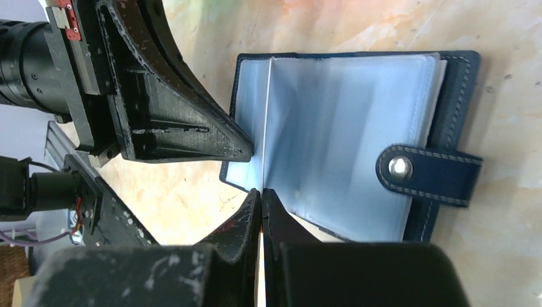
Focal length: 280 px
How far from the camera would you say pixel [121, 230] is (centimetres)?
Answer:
36.9 centimeters
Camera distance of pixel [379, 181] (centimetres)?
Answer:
13.6 centimeters
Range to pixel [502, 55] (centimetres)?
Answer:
11.7 centimeters
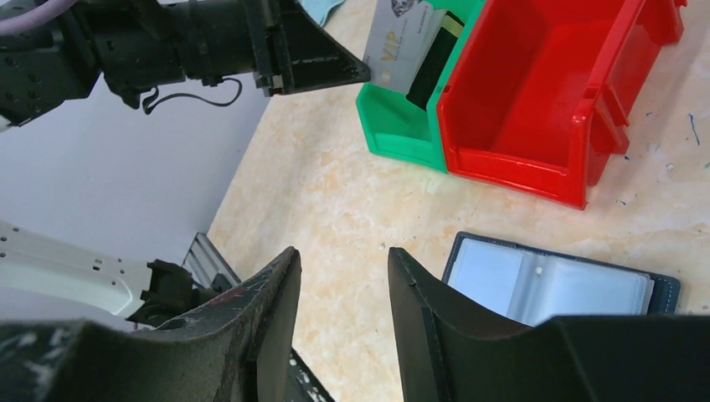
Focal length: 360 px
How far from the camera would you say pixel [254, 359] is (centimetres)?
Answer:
7.6 centimeters
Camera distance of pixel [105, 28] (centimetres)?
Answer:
24.2 centimeters
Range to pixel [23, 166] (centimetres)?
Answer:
63.7 centimeters
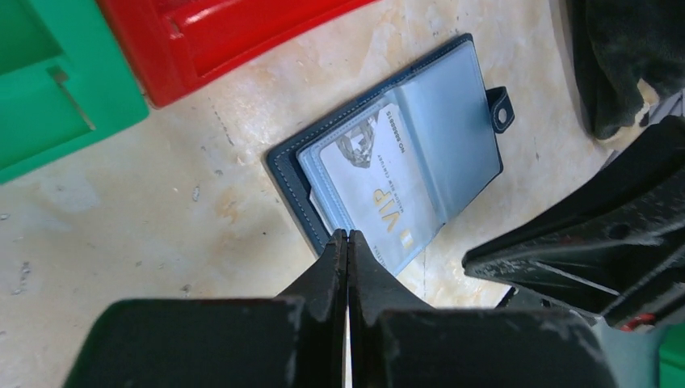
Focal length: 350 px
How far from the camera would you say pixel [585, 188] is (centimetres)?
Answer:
18.7 centimeters
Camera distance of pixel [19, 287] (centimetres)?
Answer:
11.8 centimeters
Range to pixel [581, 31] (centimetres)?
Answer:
29.6 centimeters
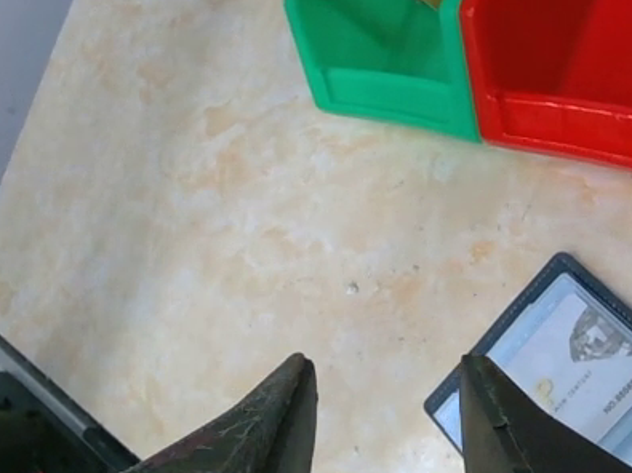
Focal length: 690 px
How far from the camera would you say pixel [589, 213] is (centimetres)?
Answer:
31.1 centimeters
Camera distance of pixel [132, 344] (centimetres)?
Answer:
53.0 centimeters
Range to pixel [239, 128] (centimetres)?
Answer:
51.3 centimeters
